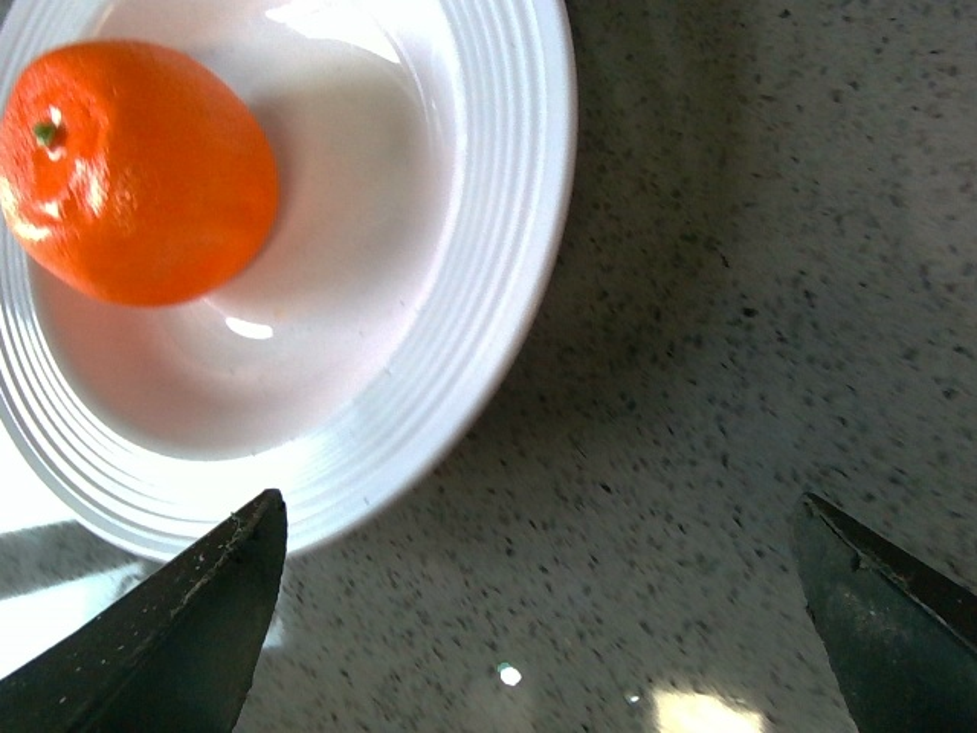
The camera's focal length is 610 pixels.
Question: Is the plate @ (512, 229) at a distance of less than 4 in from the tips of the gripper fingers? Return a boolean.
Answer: true

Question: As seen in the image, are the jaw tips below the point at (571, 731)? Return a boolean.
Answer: false

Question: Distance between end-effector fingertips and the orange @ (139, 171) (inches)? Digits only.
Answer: 5

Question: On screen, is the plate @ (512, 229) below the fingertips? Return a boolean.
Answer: false

